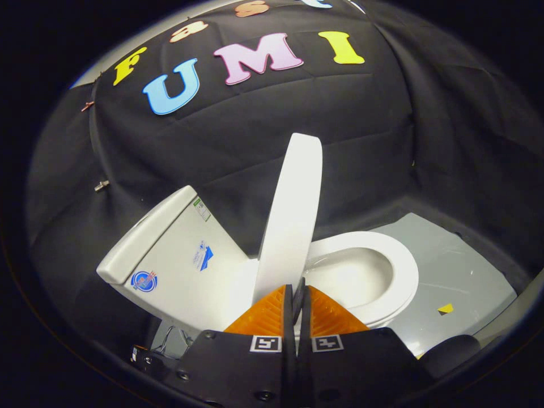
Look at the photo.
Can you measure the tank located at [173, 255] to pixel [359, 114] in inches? 34.5 inches
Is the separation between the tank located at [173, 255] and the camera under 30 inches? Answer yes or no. yes
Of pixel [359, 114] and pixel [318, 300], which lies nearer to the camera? pixel [318, 300]
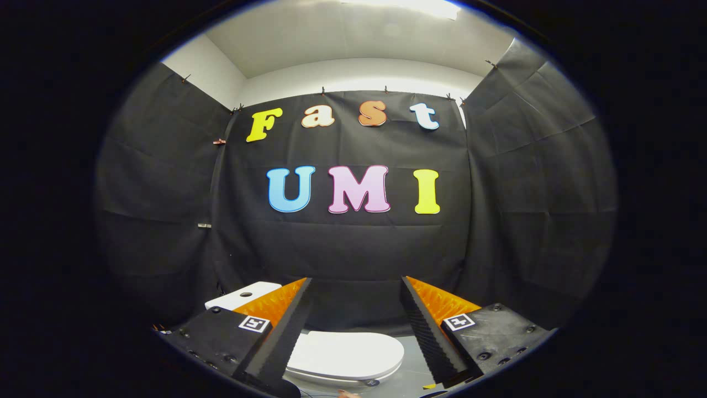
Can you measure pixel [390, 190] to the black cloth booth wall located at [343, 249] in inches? 18.1 inches
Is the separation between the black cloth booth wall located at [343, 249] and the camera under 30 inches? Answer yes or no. no
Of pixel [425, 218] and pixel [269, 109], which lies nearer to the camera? pixel [425, 218]
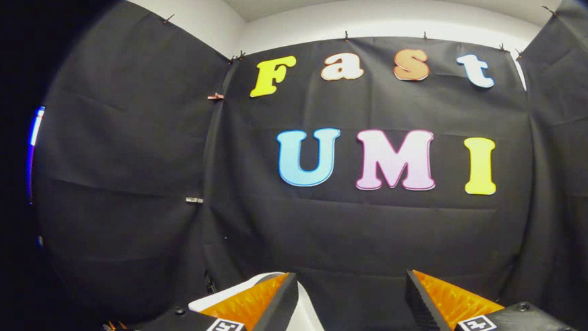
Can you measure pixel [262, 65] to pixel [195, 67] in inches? 20.4 inches
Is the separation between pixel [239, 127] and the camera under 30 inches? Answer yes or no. no
